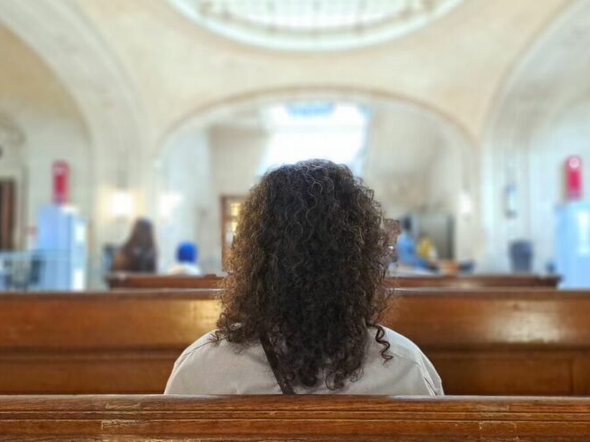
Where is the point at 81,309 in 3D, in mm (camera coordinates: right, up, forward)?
(-724, -302, 1818)

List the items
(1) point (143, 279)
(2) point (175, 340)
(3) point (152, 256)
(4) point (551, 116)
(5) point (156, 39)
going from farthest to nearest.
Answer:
(4) point (551, 116)
(5) point (156, 39)
(3) point (152, 256)
(1) point (143, 279)
(2) point (175, 340)

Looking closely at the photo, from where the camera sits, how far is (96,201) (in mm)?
10099

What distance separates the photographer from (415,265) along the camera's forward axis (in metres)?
9.21

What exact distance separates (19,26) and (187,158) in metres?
6.00

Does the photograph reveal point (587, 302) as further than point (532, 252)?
No

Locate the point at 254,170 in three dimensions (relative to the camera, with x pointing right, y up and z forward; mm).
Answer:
(-1237, 1543, 16367)

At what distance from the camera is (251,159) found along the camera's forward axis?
16381 mm

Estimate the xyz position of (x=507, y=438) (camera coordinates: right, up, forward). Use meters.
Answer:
(0.29, -0.30, 0.74)

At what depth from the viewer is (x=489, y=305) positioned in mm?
1806

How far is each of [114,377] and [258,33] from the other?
328 inches

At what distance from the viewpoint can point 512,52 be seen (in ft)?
28.8

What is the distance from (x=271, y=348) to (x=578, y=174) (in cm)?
1071

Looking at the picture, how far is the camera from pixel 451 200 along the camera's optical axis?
493 inches

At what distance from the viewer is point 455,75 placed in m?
9.45

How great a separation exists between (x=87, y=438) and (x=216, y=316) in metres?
1.07

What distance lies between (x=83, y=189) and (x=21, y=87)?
228 cm

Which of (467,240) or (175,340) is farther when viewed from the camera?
(467,240)

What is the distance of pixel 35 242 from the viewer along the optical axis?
1045cm

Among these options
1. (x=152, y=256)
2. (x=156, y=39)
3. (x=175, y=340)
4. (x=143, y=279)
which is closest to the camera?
(x=175, y=340)

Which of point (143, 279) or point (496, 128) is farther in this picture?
point (496, 128)

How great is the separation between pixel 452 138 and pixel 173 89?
5.30 metres

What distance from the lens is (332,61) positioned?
9.54 m
